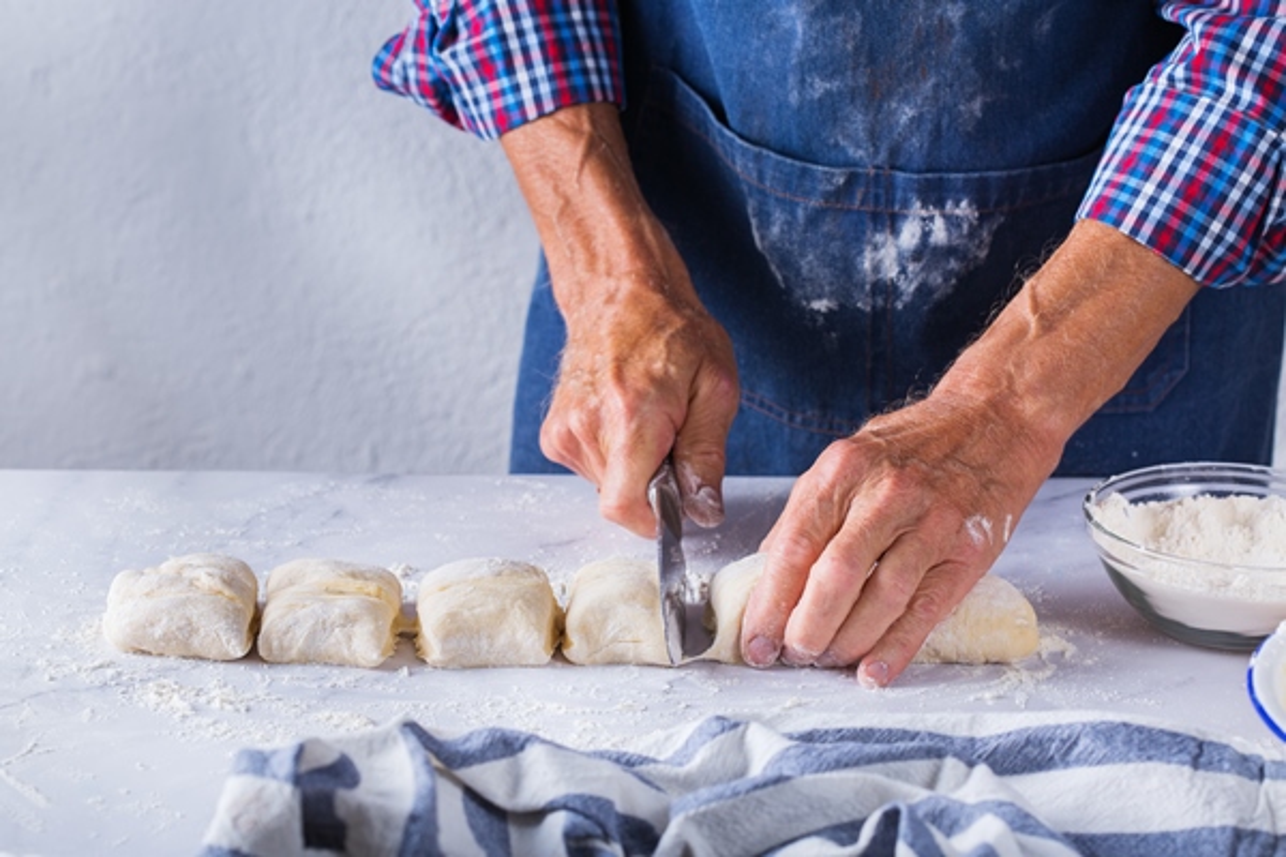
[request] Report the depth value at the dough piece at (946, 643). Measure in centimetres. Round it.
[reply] 120
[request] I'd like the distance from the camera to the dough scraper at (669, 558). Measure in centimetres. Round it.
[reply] 123
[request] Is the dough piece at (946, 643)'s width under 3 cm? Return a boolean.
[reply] false
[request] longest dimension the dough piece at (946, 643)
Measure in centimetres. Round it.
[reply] 17
